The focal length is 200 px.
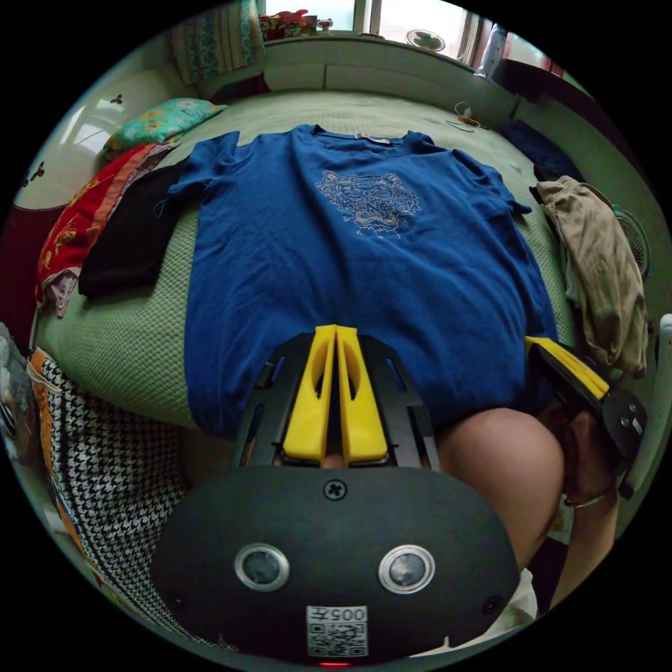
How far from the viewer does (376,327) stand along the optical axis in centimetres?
16.5

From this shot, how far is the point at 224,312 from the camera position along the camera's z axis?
0.166 meters

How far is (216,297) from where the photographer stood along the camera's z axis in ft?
0.555

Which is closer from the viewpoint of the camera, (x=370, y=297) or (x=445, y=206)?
(x=370, y=297)

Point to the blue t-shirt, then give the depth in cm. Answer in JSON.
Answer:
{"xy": [350, 280], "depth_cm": 17.2}

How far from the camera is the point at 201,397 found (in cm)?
16.0

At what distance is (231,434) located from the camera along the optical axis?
6.58 inches

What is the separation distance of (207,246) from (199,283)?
0.160ft

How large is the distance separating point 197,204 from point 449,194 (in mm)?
365

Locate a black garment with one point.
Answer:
(134, 238)

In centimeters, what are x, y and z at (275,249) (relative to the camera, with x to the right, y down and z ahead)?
(-6.4, -9.2, 17.9)

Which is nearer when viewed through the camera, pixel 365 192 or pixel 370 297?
pixel 370 297

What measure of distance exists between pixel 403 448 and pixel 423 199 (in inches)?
11.20

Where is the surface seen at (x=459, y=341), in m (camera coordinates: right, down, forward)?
(0.113, 0.000, 0.163)

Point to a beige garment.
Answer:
(602, 280)

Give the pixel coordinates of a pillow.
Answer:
[158, 118]

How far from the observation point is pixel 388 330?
16.4 cm

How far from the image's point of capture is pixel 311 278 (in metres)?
0.173

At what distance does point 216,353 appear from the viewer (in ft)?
0.525

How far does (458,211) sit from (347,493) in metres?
0.316

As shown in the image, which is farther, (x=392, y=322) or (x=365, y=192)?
(x=365, y=192)
